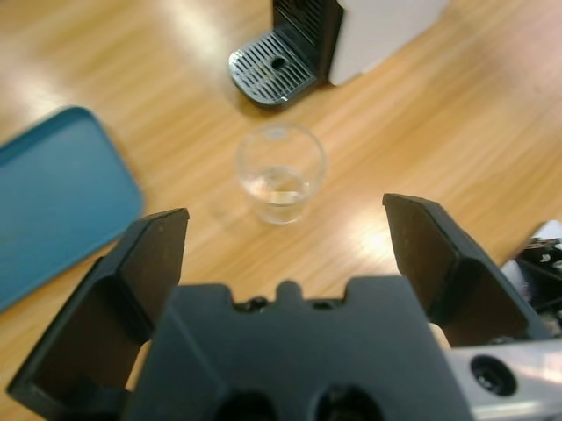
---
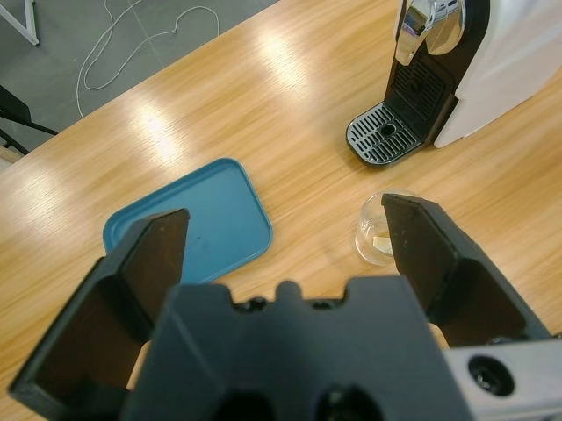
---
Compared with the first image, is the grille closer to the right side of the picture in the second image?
yes
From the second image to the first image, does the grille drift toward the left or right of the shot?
left
